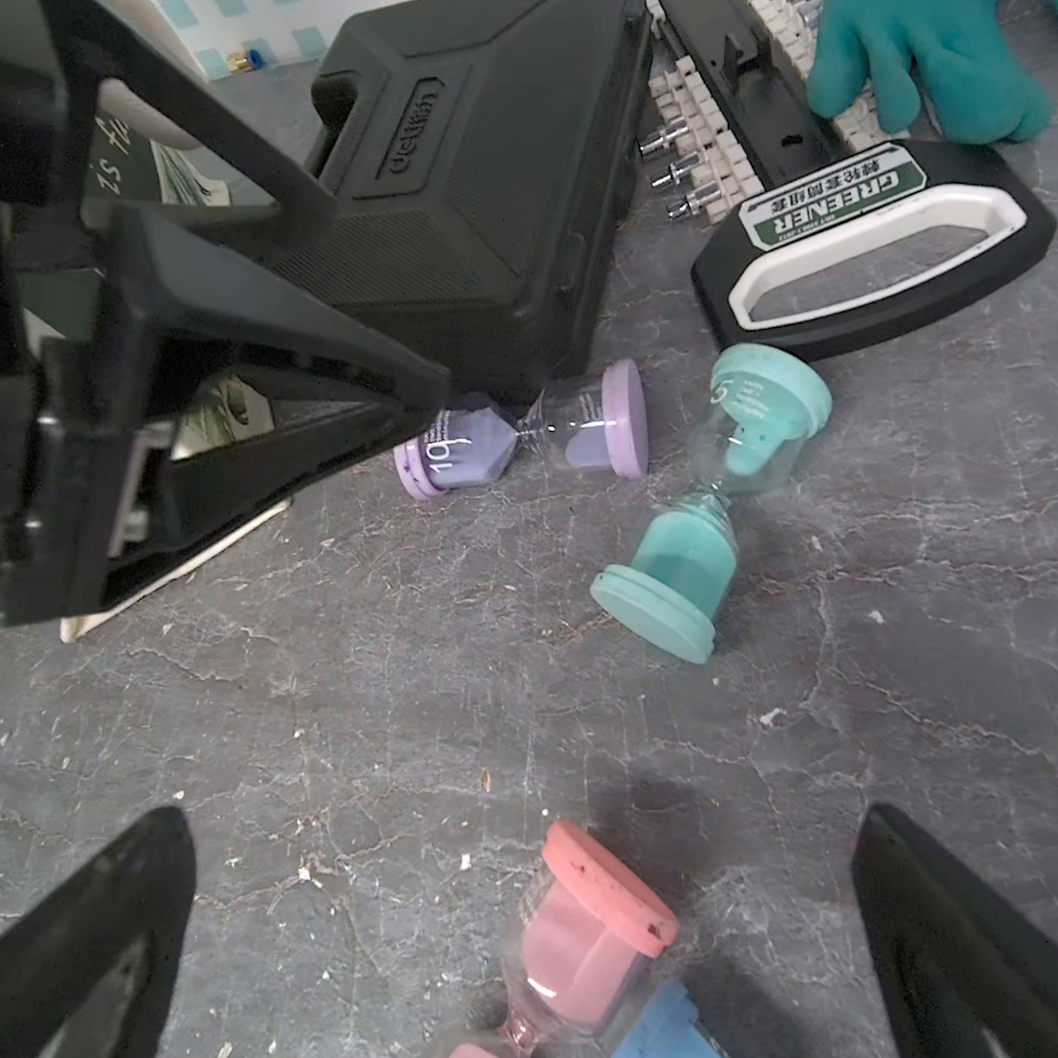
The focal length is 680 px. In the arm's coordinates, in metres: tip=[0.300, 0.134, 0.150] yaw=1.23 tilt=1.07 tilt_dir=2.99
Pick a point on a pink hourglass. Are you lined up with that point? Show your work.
Pink hourglass: pixel (579, 949)
Where the gripper would land if it went straight down: (670, 905)
Offset right in the image ≈ -0.024 m
Offset up in the image ≈ -0.010 m
Image right, in the arm's axes = (cos(yaw), sin(yaw)) = (cos(1.23), sin(1.23)) = (0.334, 0.942)
Image up, in the arm's axes = (-sin(yaw), cos(yaw)) = (-0.942, 0.334)
Move = offset right × image right + offset up × image up = -0.024 × (0.334, 0.942) + (-0.010) × (-0.942, 0.334) = (0.001, -0.026) m
Goal = tip + move = (0.300, 0.134) + (0.001, -0.026) = (0.301, 0.108) m
Length of the move = √(0.001² + (-0.026)²) = 0.026 m
Lined up (within 0.02 m)? 0.026 ≥ 0.02, so no
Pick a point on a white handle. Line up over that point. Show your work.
White handle: pixel (874, 245)
Where the gripper would land if it went straight down: (670, 905)
Offset right in the image ≈ 0.107 m
Offset up in the image ≈ 0.219 m
Image right, in the arm's axes = (cos(yaw), sin(yaw)) = (cos(1.23), sin(1.23)) = (0.334, 0.942)
Image up, in the arm's axes = (-sin(yaw), cos(yaw)) = (-0.942, 0.334)
Move = offset right × image right + offset up × image up = 0.107 × (0.334, 0.942) + 0.219 × (-0.942, 0.334) = (-0.171, 0.174) m
Goal = tip + move = (0.300, 0.134) + (-0.171, 0.174) = (0.129, 0.308) m
Length of the move = √((-0.171)² + 0.174²) = 0.244 m
Lined up before the move (within 0.02 m)? 0.244 ≥ 0.02, so no
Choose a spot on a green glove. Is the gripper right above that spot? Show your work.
Green glove: pixel (948, 12)
Where the gripper would land if it went straight down: (670, 905)
Offset right in the image ≈ 0.165 m
Offset up in the image ≈ 0.329 m
Image right, in the arm's axes = (cos(yaw), sin(yaw)) = (cos(1.23), sin(1.23)) = (0.334, 0.942)
Image up, in the arm's axes = (-sin(yaw), cos(yaw)) = (-0.942, 0.334)
Move = offset right × image right + offset up × image up = 0.165 × (0.334, 0.942) + 0.329 × (-0.942, 0.334) = (-0.255, 0.265) m
Goal = tip + move = (0.300, 0.134) + (-0.255, 0.265) = (0.045, 0.399) m
Length of the move = √((-0.255)² + 0.265²) = 0.368 m
Lined up (within 0.02 m)? 0.368 ≥ 0.02, so no
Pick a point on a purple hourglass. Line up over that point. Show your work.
Purple hourglass: pixel (528, 432)
Where the gripper would land if it went straight down: (670, 905)
Offset right in the image ≈ -0.050 m
Offset up in the image ≈ 0.176 m
Image right, in the arm's axes = (cos(yaw), sin(yaw)) = (cos(1.23), sin(1.23)) = (0.334, 0.942)
Image up, in the arm's axes = (-sin(yaw), cos(yaw)) = (-0.942, 0.334)
Move = offset right × image right + offset up × image up = -0.050 × (0.334, 0.942) + 0.176 × (-0.942, 0.334) = (-0.182, 0.012) m
Goal = tip + move = (0.300, 0.134) + (-0.182, 0.012) = (0.118, 0.146) m
Length of the move = √((-0.182)² + 0.012²) = 0.182 m
Lined up before the move (within 0.02 m)? 0.182 ≥ 0.02, so no
